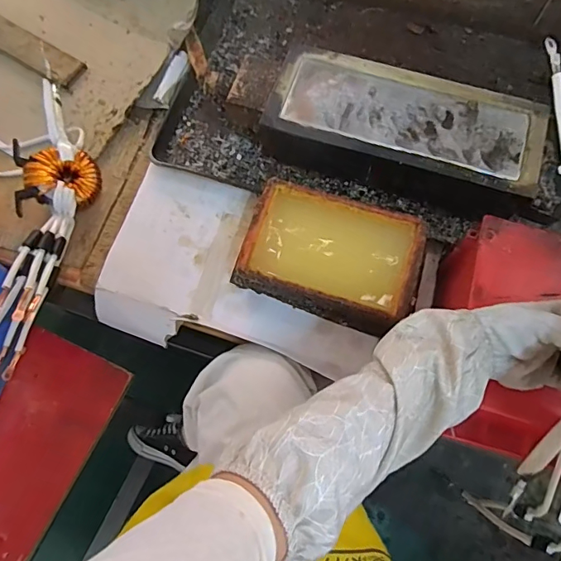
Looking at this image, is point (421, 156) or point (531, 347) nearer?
point (531, 347)

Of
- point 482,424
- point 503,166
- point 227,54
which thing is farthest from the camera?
point 227,54

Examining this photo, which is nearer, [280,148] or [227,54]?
[280,148]

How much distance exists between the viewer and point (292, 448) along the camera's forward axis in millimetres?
321

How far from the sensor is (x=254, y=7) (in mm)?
751

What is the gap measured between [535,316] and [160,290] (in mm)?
423

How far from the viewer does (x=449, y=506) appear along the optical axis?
1227 millimetres

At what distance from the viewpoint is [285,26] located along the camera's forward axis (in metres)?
0.739

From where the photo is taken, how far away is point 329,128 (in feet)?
1.888

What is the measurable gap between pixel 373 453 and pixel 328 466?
0.049 metres

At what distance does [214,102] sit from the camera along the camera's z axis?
2.256 ft

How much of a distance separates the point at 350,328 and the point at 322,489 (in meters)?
0.295

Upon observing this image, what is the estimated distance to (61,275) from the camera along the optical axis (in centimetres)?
62.7

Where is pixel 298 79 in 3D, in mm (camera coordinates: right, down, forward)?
(23, -258, 599)

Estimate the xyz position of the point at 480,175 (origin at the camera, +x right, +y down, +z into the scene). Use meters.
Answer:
(0.236, -0.125, 0.551)

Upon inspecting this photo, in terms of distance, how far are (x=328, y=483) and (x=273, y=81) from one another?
1.632 feet

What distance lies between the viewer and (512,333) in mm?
390

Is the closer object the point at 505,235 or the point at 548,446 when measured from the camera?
the point at 548,446

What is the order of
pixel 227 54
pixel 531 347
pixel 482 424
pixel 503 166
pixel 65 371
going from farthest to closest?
pixel 227 54 → pixel 65 371 → pixel 503 166 → pixel 482 424 → pixel 531 347

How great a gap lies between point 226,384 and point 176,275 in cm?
17.1

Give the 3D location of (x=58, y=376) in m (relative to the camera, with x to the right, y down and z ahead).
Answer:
(-0.302, 0.131, 0.632)

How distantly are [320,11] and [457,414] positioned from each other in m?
0.656

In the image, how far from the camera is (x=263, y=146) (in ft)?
2.134
